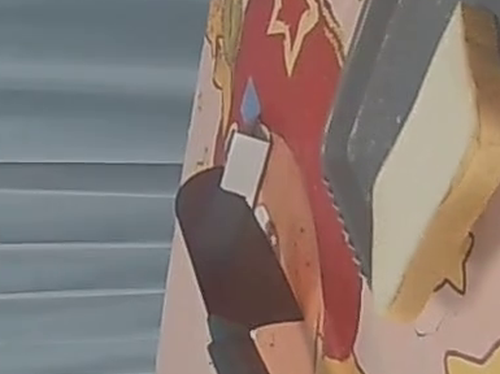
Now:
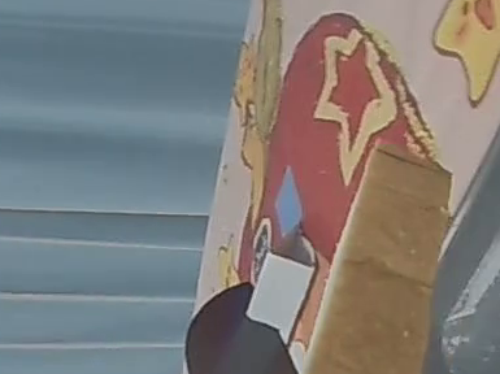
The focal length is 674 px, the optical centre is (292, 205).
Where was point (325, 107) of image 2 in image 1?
[274, 24]
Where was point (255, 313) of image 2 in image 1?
[226, 185]
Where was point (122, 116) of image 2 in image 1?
[101, 73]
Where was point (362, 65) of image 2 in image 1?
out of view
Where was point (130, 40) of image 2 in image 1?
[107, 4]
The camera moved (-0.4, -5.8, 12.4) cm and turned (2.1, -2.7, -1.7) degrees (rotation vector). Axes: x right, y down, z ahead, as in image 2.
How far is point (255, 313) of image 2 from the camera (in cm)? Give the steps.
Match in image 1: (226, 185)
Lens distortion: small
Without the rotation = (226, 185) rotated by (-2.1, 2.7, 1.7) degrees = (258, 208)
Parallax in y = 208 − 313 = -105 px
Pixels from centre = 208 − 205 = 3 px
Depth = (focal length × move down − pixels from centre × move ahead) ÷ parallax = (674 × (-5.8) − 3 × 12.4) ÷ (-105) = (-3909.2 − 37.2) ÷ (-105) = -3946.4 ÷ (-105) = 37.6 cm
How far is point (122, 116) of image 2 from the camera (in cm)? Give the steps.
Match in image 1: (101, 73)
Lens distortion: too large to triangulate
Depth ≈ 110.4 cm
